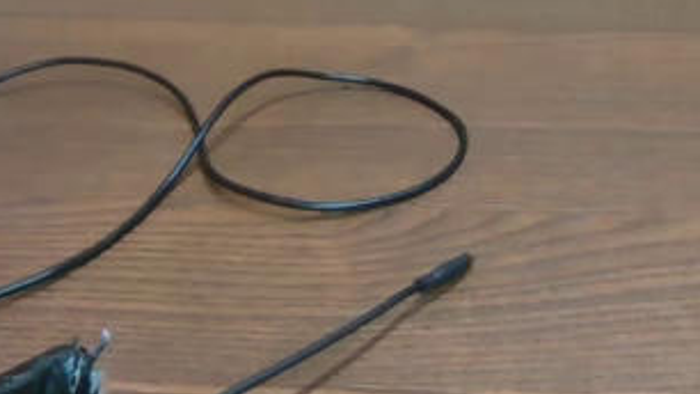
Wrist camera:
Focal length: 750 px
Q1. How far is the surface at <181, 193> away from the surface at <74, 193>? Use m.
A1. 0.060 m.

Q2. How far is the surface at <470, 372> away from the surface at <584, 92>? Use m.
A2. 0.261 m.

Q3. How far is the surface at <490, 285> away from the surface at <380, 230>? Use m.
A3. 0.070 m.

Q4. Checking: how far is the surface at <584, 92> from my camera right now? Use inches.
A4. 19.6 in.

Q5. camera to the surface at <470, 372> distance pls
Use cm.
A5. 31.3 cm.

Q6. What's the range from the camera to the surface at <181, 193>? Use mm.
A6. 434 mm.

